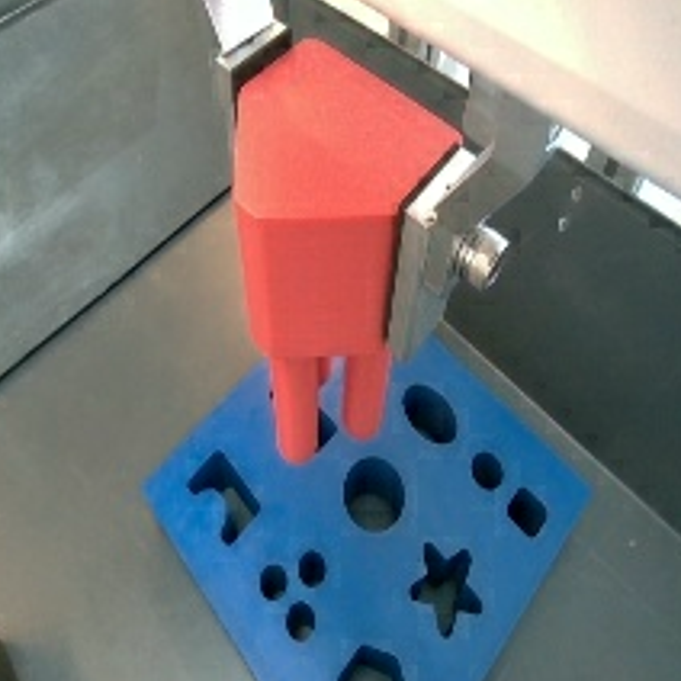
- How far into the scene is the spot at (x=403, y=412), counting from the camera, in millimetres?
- About 383 mm
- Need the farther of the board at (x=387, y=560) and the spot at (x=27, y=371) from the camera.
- The spot at (x=27, y=371)
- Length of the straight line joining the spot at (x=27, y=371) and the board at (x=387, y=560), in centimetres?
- About 36.3 cm
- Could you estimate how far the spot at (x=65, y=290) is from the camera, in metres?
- About 0.478 m
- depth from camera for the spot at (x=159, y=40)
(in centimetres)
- About 53.0 cm
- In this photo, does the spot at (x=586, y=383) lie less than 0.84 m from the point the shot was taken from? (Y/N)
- Y
